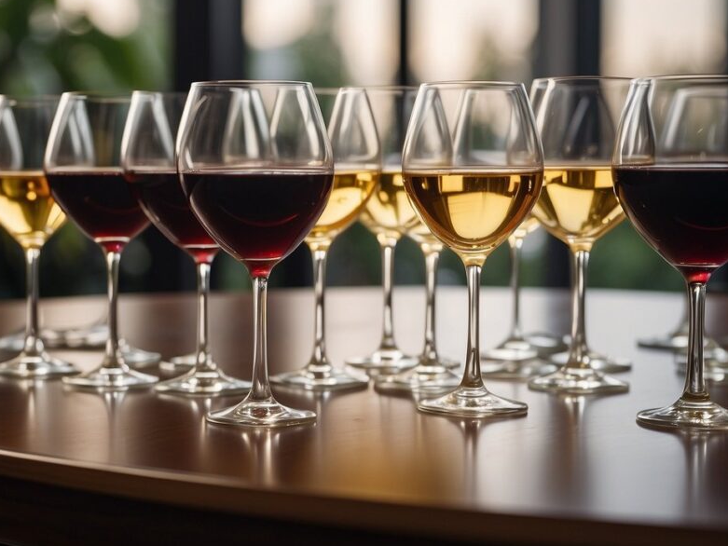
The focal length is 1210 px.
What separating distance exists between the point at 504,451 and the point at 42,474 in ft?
1.14

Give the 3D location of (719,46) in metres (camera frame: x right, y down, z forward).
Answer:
(1.26, -0.80, 4.32)

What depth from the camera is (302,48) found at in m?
4.92

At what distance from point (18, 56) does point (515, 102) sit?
3955 mm

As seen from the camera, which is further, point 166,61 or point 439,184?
point 166,61

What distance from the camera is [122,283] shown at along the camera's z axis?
17.0 feet

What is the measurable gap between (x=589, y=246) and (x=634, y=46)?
3.39 metres

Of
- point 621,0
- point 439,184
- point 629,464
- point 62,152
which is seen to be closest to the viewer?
point 629,464

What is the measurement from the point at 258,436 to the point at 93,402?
25 cm

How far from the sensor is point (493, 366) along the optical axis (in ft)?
4.51

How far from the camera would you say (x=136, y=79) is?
15.7 feet

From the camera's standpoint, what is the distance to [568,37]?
14.8ft

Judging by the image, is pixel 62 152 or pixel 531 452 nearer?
pixel 531 452

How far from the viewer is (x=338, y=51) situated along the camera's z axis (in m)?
4.86

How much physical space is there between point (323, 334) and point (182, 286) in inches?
155

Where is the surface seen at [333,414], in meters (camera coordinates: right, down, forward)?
(-0.03, 0.13, 1.09)

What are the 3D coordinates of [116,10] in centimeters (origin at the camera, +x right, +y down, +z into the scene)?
(-106, -112, 514)

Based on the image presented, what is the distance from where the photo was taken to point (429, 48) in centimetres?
475

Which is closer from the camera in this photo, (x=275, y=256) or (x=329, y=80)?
(x=275, y=256)

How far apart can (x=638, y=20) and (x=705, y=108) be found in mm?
3602

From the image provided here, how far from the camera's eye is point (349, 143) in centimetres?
128

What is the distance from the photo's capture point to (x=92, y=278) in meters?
4.97

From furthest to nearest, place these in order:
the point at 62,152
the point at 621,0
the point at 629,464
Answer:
the point at 621,0
the point at 62,152
the point at 629,464
